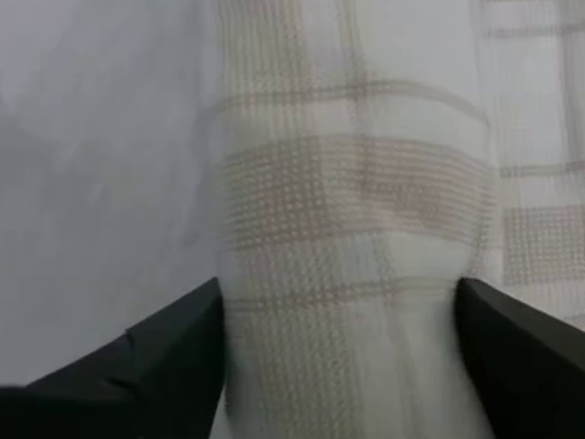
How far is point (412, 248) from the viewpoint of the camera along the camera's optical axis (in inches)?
3.83

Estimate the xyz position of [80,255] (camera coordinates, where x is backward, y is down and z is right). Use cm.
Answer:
(-12.9, 1.0, -5.8)

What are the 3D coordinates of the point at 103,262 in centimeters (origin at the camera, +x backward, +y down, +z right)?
(-12.8, 1.2, -5.2)

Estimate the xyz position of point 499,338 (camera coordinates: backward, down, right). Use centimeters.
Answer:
(-8.4, 2.2, 3.8)

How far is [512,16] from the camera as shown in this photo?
13.6 cm

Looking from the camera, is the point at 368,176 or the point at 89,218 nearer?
the point at 368,176

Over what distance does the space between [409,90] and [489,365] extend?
0.201ft

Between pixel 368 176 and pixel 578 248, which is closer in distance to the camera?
pixel 368 176

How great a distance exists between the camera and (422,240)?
10.0 cm

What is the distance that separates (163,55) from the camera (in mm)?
138

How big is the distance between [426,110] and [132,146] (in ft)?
0.268

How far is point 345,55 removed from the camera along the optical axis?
0.101 metres

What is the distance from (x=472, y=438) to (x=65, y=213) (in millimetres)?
117

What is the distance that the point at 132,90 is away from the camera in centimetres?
13.6

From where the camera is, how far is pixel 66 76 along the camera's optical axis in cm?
13.8

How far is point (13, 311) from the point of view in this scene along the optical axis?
127 millimetres

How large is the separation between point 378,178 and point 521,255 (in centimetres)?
5.4

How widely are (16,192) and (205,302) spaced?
8.0 centimetres

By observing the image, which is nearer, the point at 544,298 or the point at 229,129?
the point at 229,129

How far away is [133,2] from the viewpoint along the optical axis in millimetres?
141

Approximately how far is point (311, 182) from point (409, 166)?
2.4 centimetres
